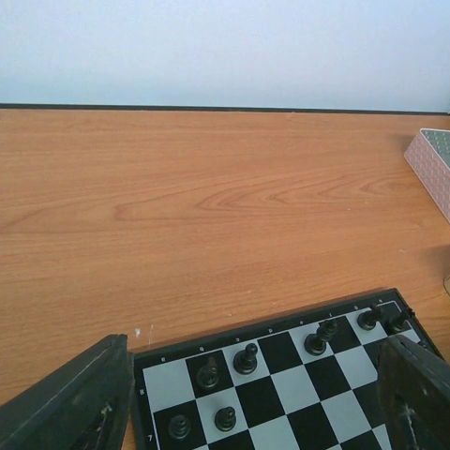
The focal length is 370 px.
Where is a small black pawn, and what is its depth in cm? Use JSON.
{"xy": [226, 419], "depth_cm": 26.3}
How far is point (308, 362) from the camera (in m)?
0.312
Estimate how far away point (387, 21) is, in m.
0.600
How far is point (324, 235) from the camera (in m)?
0.444
